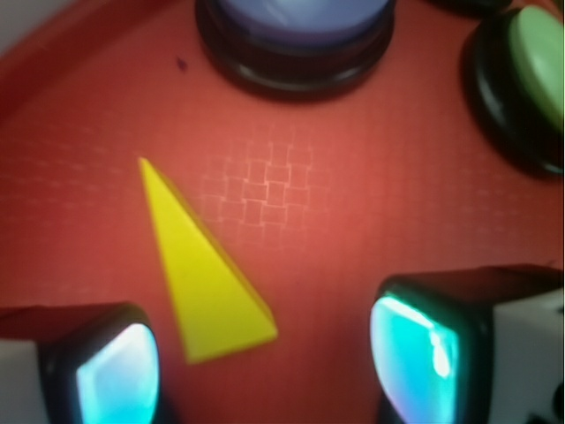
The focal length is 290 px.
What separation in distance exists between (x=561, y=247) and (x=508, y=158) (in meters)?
0.05

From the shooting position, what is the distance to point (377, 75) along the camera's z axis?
12.9 cm

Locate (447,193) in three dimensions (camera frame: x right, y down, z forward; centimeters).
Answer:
(7.8, -1.0, 12.3)

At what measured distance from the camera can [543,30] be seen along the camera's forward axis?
0.335 ft

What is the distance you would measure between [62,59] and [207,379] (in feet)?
0.47

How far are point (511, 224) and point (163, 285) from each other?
0.15 meters

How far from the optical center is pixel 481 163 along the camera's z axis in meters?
0.13

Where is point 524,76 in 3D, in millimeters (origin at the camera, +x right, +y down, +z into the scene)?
(102, -55, 103)

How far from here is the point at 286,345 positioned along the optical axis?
109mm

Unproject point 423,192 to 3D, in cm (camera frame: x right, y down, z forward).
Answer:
(6.6, -1.0, 12.2)

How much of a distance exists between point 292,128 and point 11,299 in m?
0.13

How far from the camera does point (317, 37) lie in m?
0.10

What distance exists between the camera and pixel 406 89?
5.07 inches

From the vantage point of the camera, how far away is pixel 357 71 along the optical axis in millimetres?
116

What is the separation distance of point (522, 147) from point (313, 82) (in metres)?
0.09

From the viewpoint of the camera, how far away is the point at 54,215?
4.43 inches

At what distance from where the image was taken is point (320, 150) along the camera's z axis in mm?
122

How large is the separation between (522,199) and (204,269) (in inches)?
5.62
